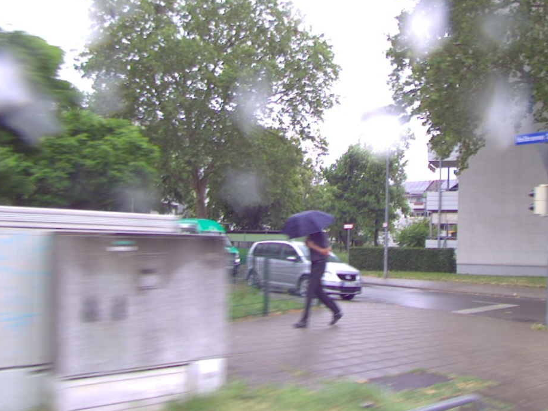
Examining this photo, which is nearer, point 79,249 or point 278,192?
point 79,249

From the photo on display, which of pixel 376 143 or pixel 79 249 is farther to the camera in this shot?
pixel 376 143

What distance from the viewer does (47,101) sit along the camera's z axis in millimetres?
8820

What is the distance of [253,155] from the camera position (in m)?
38.0

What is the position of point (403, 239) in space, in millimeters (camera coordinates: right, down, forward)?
(8403, 2129, 38074)

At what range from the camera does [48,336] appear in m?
4.81

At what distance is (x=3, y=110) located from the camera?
855cm

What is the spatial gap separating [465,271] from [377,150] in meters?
31.9

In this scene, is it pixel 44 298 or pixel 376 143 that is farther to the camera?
pixel 376 143

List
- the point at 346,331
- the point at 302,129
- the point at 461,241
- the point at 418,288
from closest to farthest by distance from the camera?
the point at 346,331, the point at 418,288, the point at 461,241, the point at 302,129

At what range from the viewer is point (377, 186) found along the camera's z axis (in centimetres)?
6042

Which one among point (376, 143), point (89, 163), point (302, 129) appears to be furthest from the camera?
point (376, 143)

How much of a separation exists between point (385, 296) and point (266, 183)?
2125 centimetres

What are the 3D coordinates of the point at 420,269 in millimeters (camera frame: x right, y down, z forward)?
(7695, 3198, 30651)

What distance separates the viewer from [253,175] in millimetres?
37070

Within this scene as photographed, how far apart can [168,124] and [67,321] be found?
106 feet

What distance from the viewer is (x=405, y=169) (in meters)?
69.1

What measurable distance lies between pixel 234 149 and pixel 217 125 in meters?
2.50

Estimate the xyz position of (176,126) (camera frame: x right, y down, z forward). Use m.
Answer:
(-5.72, -4.44, 35.94)

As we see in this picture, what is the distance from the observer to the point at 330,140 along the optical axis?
45692 mm

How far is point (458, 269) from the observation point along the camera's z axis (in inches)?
1182

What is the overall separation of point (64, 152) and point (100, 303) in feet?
43.5

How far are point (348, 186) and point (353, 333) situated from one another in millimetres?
54745
